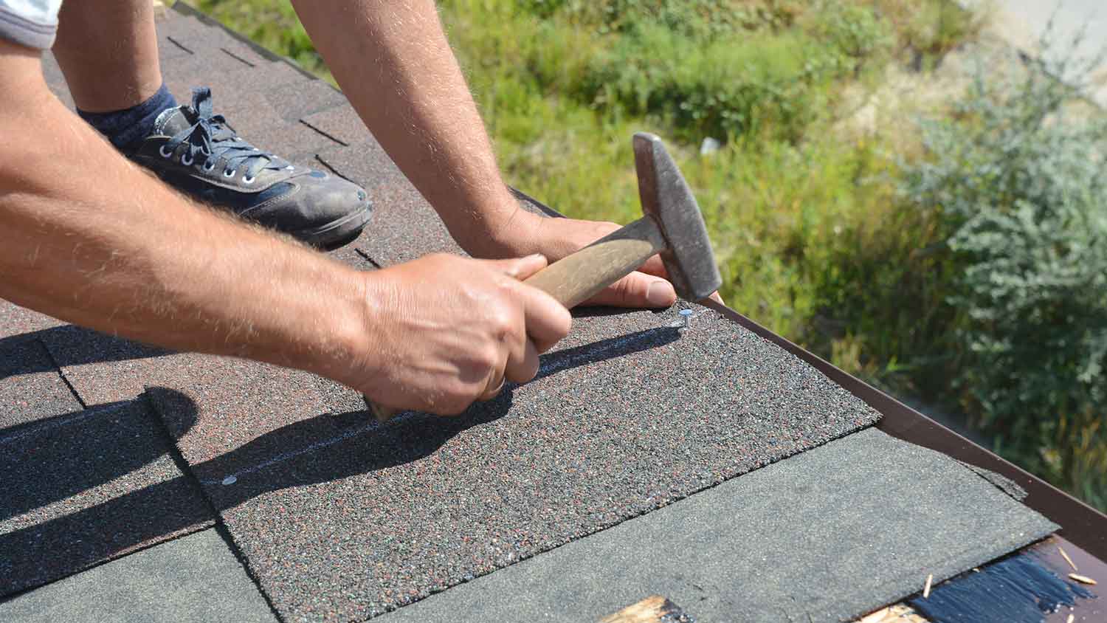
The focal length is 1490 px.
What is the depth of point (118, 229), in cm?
82.8
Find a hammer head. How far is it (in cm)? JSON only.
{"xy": [674, 221], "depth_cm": 103.6}
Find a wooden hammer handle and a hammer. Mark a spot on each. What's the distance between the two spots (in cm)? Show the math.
Wooden hammer handle: at (584, 272), depth ~ 101.8 cm
Hammer: at (635, 241), depth ~ 103.5 cm
Difference across the image ~ 4.1 cm
Depth difference = 103.5 - 101.8 = 1.7 cm
Distance = sqrt(difference across the image**2 + depth difference**2) = sqrt(4.1**2 + 1.7**2) = 4.4 cm
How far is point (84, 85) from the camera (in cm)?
123.2
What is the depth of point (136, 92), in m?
1.236
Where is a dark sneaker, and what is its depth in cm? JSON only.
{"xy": [250, 177], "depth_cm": 120.7}
